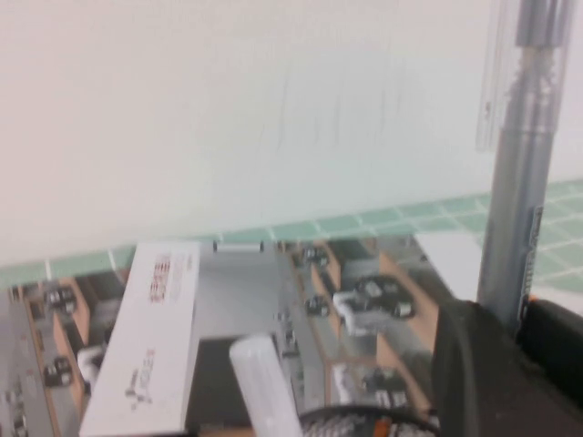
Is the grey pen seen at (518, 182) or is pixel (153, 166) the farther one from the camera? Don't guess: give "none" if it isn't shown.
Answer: pixel (153, 166)
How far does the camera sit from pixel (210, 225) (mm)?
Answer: 495 mm
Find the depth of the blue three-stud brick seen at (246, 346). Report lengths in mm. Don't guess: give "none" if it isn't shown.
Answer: none
